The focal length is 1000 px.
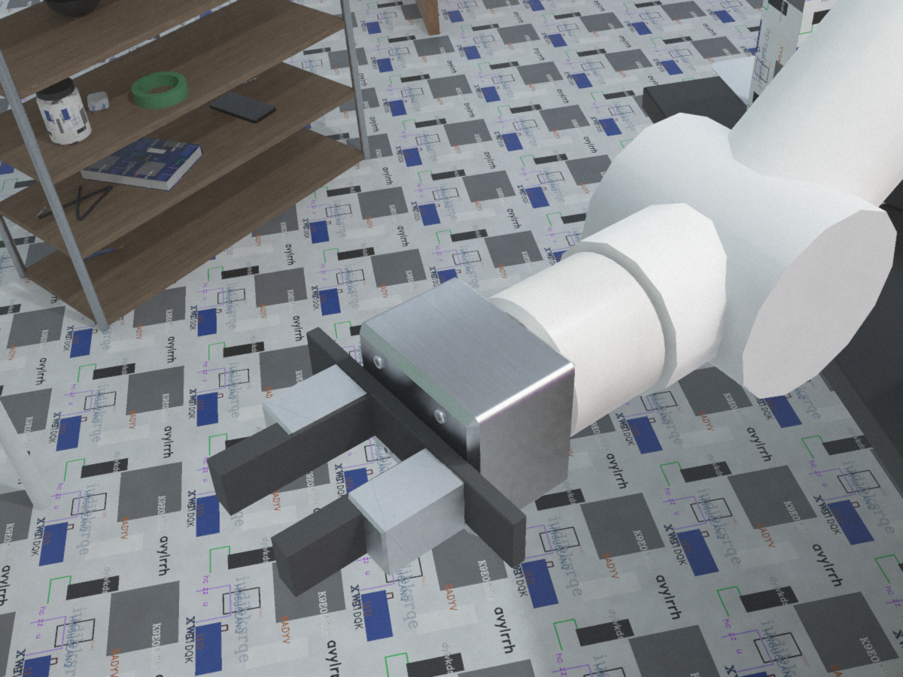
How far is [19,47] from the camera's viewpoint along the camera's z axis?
171.4 centimetres

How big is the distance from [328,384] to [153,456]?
4.629 ft

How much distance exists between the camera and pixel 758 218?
36.9 cm

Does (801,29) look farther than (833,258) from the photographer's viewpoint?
Yes

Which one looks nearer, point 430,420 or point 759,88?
point 430,420

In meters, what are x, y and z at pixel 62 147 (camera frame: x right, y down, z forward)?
(-0.694, -0.340, 1.774)

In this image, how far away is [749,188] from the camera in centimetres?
37.7

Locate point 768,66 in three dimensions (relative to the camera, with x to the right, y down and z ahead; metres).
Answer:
(0.320, -0.275, 1.005)

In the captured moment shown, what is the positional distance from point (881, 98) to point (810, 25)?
0.629 meters

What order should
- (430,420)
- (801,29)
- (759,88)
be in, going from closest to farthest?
(430,420) < (801,29) < (759,88)

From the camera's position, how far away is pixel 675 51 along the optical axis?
8.599 ft

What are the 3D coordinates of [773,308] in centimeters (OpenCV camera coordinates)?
(11.8, -1.1, 36.5)

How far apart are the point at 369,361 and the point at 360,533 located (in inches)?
2.55

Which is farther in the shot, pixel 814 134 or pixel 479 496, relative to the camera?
pixel 814 134

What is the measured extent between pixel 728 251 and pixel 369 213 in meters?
1.823

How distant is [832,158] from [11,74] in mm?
1579

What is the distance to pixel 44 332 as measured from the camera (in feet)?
6.316

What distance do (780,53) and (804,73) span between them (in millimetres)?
647

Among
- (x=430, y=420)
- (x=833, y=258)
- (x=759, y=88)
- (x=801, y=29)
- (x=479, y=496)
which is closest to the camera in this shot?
(x=479, y=496)

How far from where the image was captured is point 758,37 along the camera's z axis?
1.011 metres

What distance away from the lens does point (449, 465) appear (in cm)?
31.4

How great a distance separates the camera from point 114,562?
4.957 feet

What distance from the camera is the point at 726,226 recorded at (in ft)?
1.224
